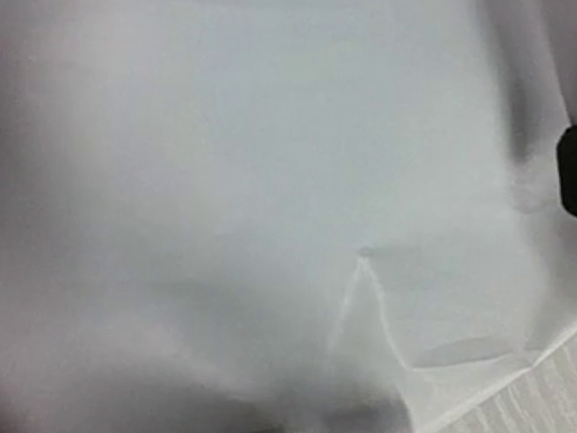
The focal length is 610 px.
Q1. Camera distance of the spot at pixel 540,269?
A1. I'd say 11.6 cm.

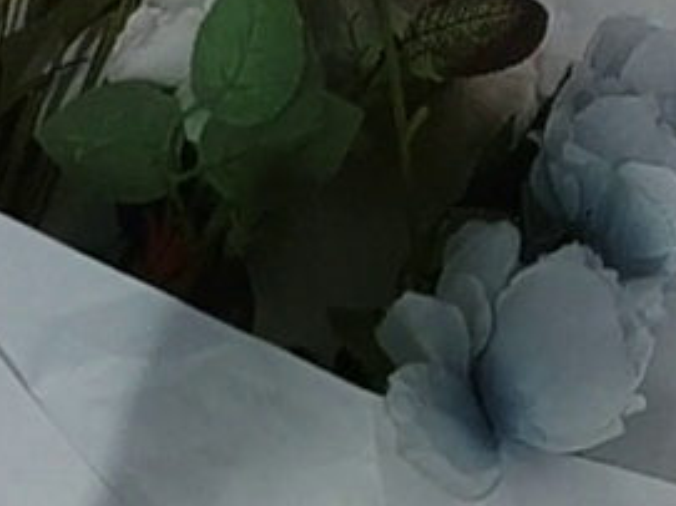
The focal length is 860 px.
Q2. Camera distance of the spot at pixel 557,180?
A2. I'd say 19.8 cm.

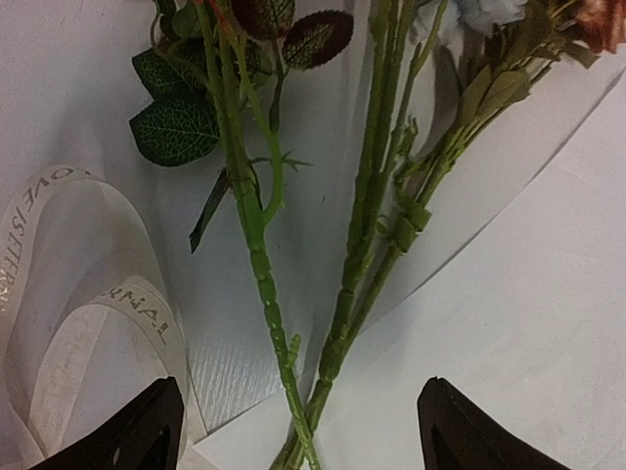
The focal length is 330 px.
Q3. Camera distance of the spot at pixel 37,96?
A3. I'd say 12.4 cm.

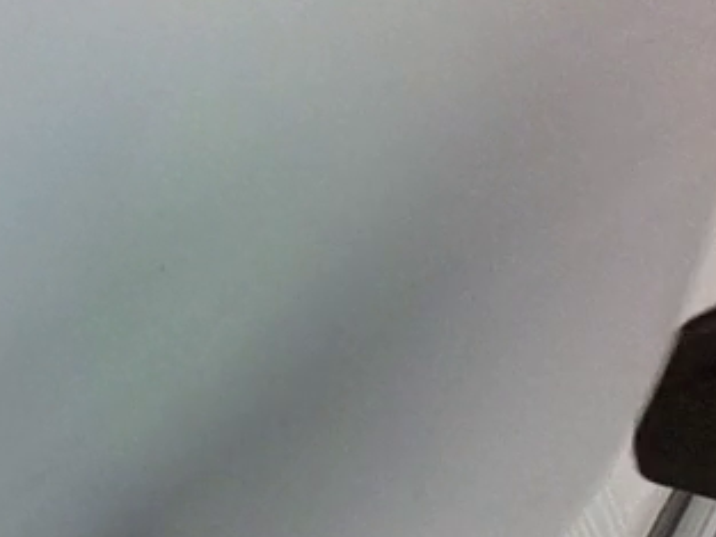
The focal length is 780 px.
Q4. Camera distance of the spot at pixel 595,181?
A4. I'd say 21.6 cm.

